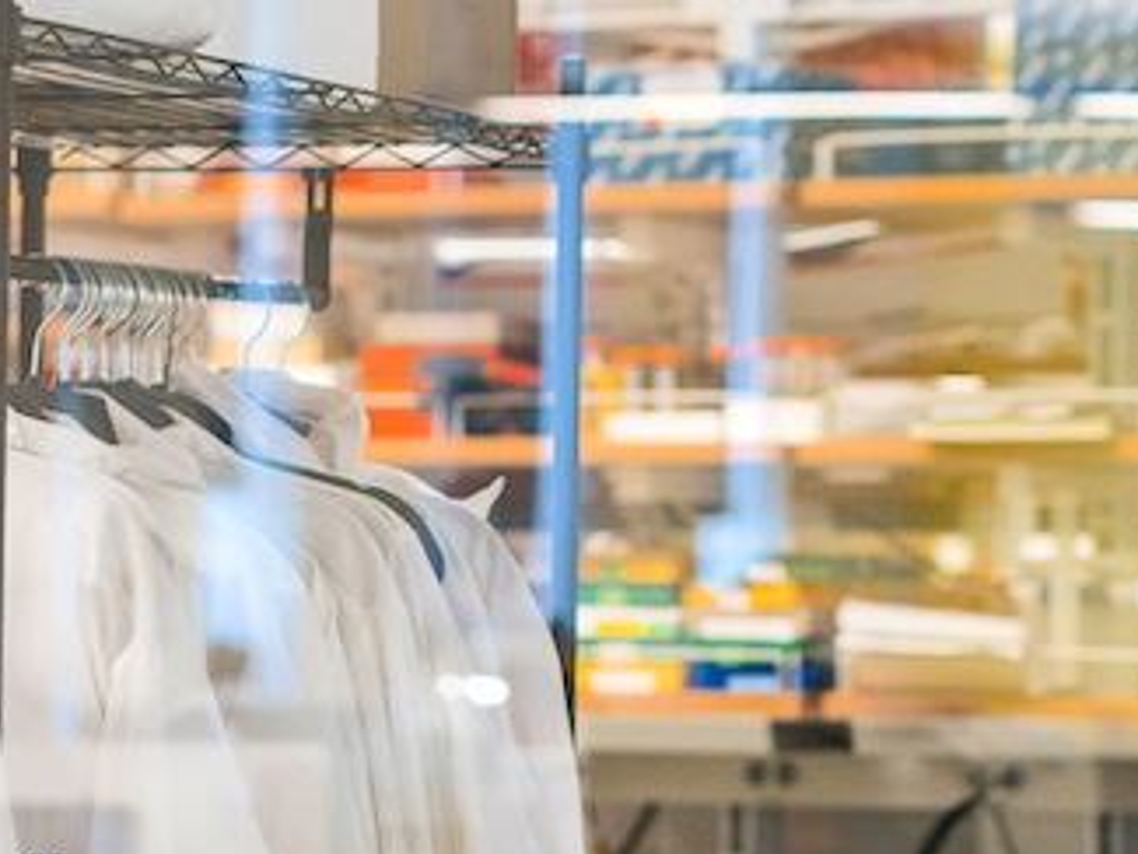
[INFO] the black hanger located at (320, 477) observed depth: 2.80m.
[INFO] real distance the spot at pixel (320, 348) to the black hanger located at (320, 477): 0.17m.
[INFO] camera depth of the spot at pixel (688, 400): 2.96m.
[INFO] measured depth of the spot at pixel (320, 348): 2.90m.
[INFO] line length the spot at pixel (505, 229) to the spot at pixel (688, 400): 0.26m.
